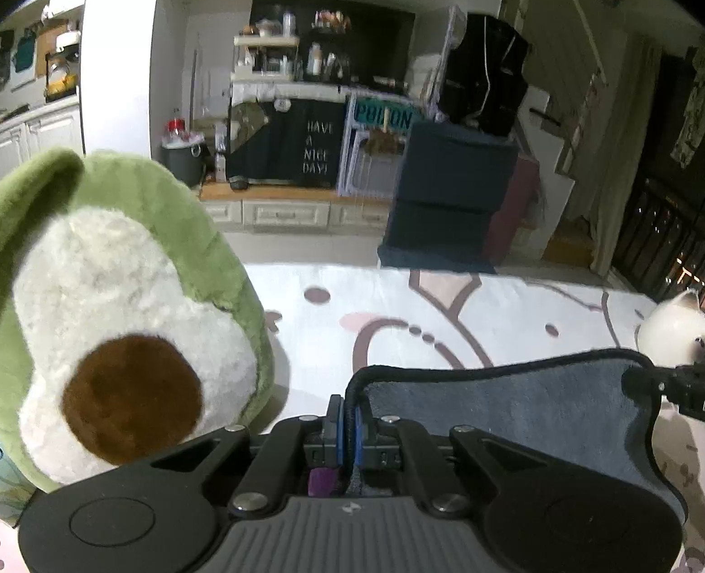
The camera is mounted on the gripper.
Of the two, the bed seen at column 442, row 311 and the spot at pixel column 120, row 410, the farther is the bed seen at column 442, row 311.
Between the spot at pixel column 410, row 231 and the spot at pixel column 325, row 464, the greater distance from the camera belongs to the spot at pixel column 410, row 231.
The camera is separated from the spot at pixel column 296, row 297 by 30.5cm.
